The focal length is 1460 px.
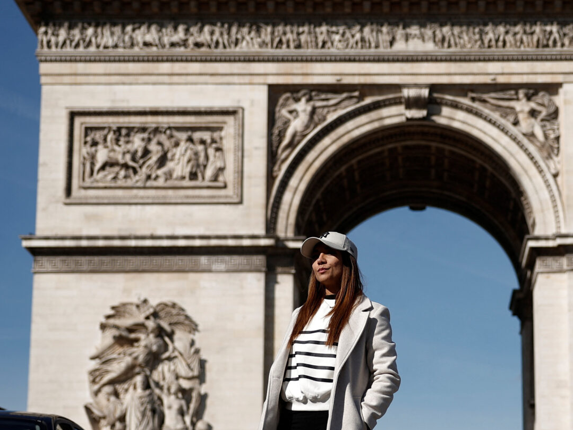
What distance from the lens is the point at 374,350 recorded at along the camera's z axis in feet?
22.7

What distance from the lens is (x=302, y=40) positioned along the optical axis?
28.9 m

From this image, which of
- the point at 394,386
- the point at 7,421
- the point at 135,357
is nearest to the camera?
the point at 394,386

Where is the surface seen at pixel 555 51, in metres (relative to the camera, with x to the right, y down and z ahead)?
(5.25, -3.21, 28.37)

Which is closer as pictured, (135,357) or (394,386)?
(394,386)

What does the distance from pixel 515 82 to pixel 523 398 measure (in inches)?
313

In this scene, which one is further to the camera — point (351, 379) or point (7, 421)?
point (7, 421)

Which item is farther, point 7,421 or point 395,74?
point 395,74

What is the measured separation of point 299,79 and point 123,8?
3.65 meters

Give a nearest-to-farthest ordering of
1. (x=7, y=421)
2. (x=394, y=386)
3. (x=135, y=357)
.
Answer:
(x=394, y=386) → (x=7, y=421) → (x=135, y=357)

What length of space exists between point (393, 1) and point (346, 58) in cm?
143

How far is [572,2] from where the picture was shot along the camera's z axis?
28.2m

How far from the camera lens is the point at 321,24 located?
28916 mm

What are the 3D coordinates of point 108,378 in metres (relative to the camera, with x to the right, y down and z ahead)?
(-3.24, 2.99, 27.14)

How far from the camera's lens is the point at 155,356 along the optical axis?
2728 centimetres

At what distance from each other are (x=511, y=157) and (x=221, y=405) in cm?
735

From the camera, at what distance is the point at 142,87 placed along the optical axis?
1136 inches

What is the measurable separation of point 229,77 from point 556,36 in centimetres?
644

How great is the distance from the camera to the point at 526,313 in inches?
1258

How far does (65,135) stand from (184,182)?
2459 millimetres

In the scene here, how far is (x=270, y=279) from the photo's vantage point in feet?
91.4

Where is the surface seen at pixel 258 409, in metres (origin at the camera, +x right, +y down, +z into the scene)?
(-0.50, 3.57, 27.01)

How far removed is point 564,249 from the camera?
27403mm
